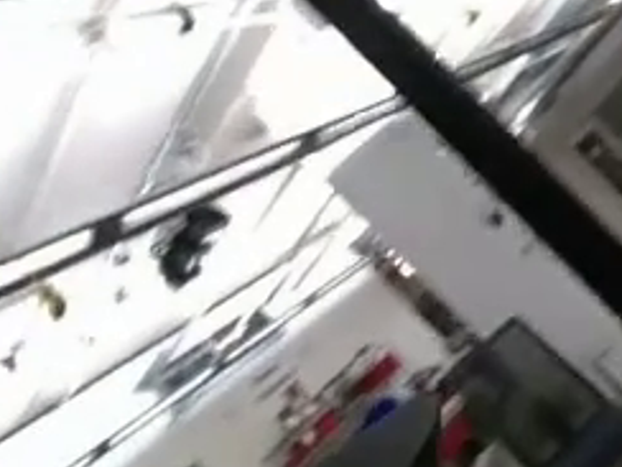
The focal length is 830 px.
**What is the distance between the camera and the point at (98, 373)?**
About 17 feet

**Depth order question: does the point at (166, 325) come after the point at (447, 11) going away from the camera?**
Yes

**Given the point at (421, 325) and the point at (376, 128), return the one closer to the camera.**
The point at (376, 128)

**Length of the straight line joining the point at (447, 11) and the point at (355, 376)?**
About 7 feet

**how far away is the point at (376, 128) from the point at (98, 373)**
About 7 feet

